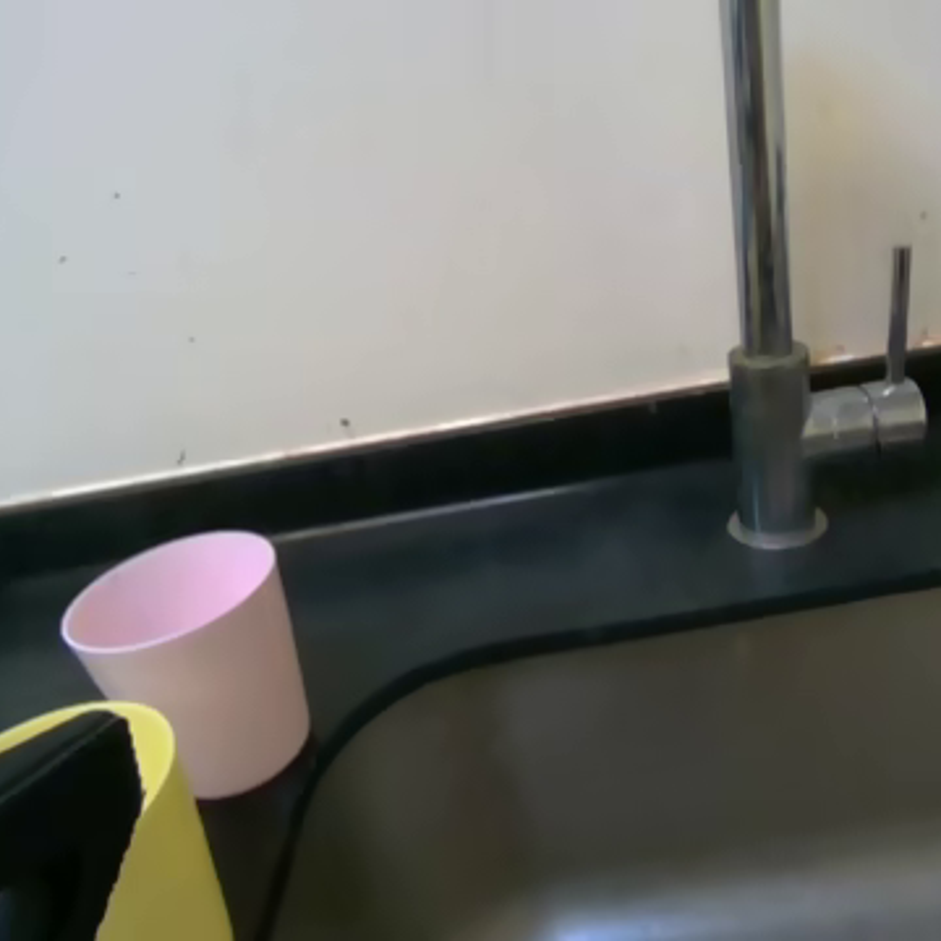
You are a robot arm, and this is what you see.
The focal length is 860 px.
The faucet seen at <858, 419> sideways from the fingers: how far?
14.4cm to the right
How much approach distance remains between the fingertips and the faucet seen at <858, 419>?
31.4cm
